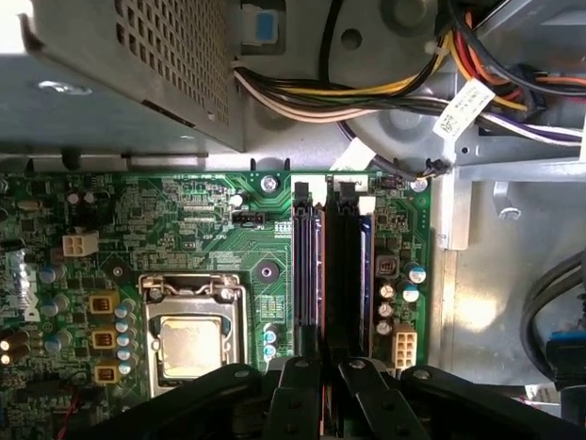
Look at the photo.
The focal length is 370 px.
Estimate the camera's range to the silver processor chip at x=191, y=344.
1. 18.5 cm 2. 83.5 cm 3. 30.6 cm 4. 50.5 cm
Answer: 1.
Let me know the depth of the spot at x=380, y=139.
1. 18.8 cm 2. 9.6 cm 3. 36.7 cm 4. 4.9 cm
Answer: 1.
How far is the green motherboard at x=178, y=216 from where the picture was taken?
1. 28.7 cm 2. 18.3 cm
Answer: 2.
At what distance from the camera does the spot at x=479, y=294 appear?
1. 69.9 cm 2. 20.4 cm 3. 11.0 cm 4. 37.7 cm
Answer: 2.
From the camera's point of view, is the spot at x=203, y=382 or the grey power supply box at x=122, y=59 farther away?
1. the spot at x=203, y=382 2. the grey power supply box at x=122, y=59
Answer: 1.
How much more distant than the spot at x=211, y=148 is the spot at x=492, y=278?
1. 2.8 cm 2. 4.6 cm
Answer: 2.
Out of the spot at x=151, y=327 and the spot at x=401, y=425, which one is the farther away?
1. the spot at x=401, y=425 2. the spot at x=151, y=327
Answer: 2.
